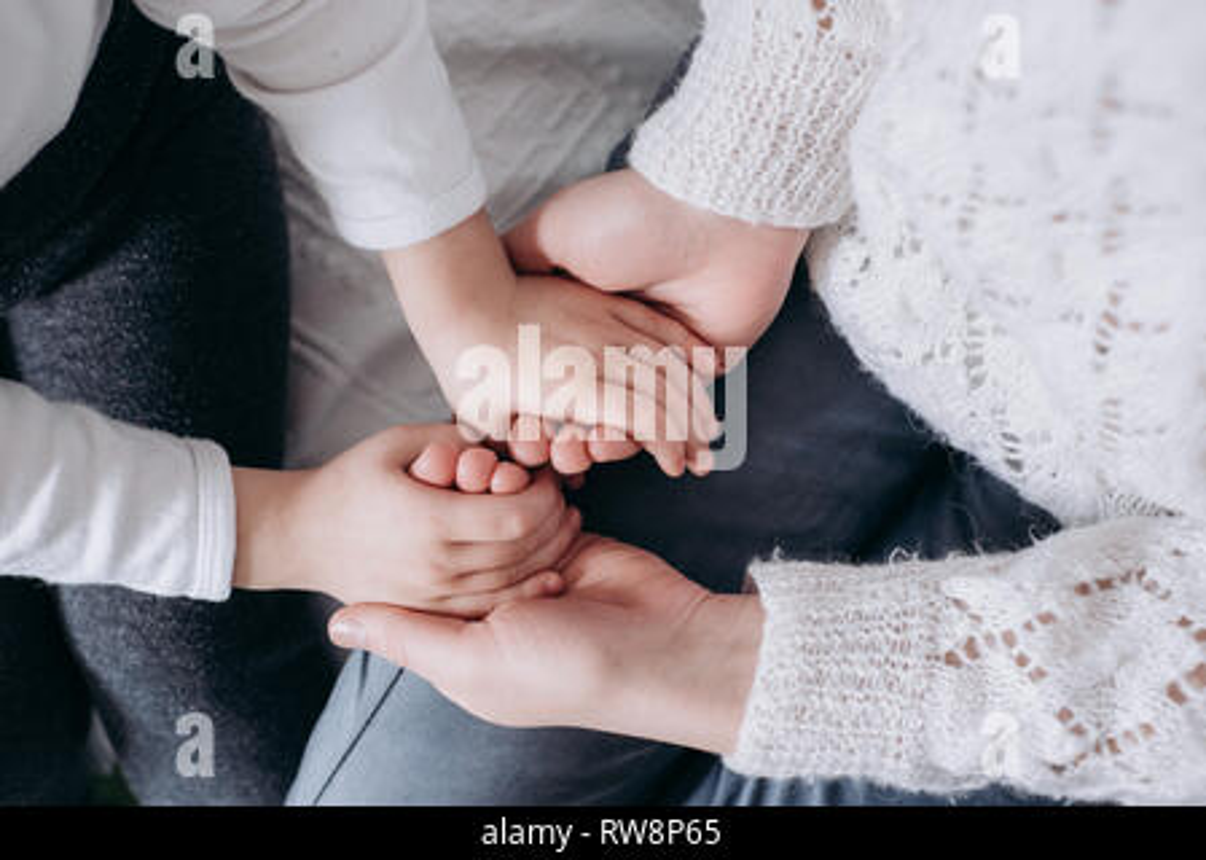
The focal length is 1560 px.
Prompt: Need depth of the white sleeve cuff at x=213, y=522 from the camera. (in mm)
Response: Roughly 588 mm

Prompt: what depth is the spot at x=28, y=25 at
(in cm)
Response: Roughly 49.7 cm

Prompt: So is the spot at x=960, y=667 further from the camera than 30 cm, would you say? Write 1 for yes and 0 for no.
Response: 1

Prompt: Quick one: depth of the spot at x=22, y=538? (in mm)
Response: Roughly 555 mm

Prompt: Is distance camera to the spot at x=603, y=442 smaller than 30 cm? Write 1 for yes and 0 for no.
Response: 0

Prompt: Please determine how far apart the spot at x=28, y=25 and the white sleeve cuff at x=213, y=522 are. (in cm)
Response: Roughly 19.1 cm

